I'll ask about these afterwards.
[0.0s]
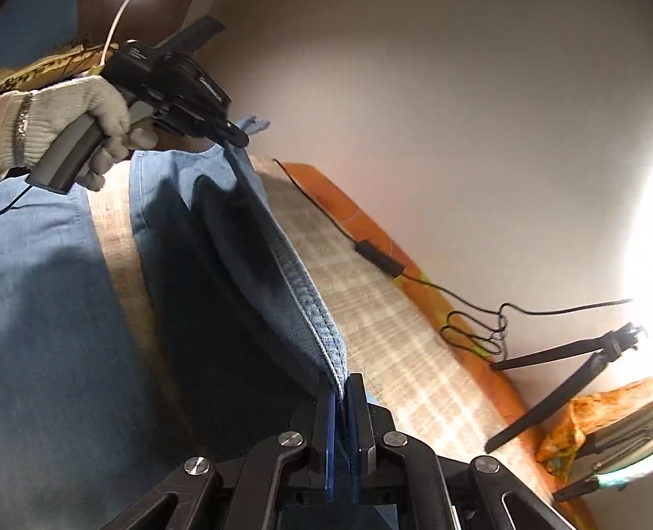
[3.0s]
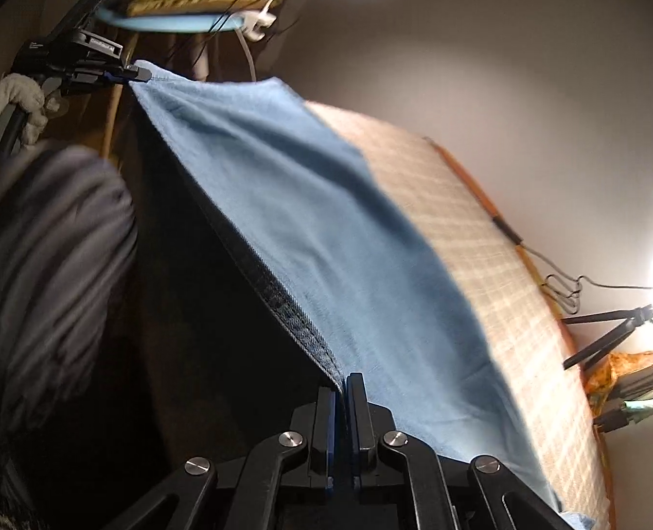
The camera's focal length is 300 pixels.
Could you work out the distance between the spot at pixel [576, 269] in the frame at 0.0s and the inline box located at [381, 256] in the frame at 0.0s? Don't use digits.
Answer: Twenty-five centimetres
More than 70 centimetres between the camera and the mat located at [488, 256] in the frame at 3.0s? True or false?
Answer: False
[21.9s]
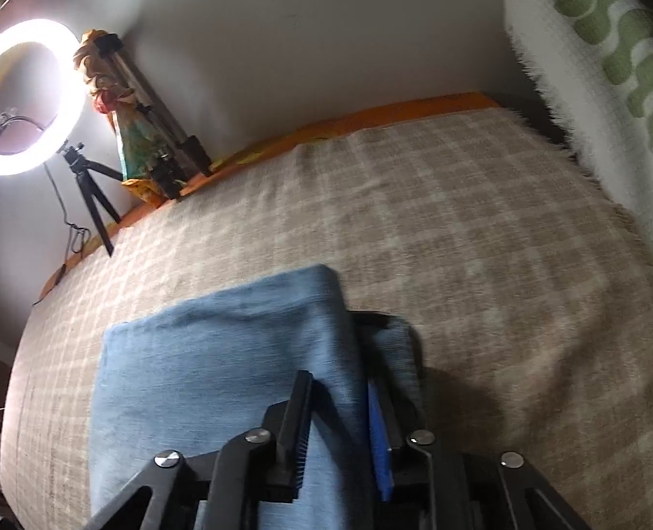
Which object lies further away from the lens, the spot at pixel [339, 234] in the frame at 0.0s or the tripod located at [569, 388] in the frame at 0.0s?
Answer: The spot at pixel [339, 234] in the frame at 0.0s
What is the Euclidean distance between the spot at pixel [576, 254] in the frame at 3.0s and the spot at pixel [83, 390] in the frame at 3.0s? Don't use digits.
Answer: Sixty-seven centimetres
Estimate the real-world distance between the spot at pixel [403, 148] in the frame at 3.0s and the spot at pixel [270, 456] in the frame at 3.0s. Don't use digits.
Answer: Forty-nine centimetres
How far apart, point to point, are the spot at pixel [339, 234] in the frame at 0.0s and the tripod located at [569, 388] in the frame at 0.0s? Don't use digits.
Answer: Thirty-four centimetres
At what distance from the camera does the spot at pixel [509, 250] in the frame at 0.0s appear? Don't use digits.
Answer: Thirty-three centimetres
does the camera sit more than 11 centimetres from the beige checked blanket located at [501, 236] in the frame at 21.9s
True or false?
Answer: True
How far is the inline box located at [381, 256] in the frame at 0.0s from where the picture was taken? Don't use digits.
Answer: Thirty-seven centimetres
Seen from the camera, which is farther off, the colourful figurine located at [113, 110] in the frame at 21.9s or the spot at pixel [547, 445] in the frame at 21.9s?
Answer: The colourful figurine located at [113, 110] in the frame at 21.9s
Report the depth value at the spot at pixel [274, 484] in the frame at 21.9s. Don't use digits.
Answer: Six centimetres
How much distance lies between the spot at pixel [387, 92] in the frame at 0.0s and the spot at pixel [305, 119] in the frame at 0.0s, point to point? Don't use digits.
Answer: Twenty-one centimetres
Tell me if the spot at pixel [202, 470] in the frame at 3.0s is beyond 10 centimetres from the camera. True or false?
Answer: False
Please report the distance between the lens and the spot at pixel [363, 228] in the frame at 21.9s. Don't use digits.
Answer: Twenty-four centimetres
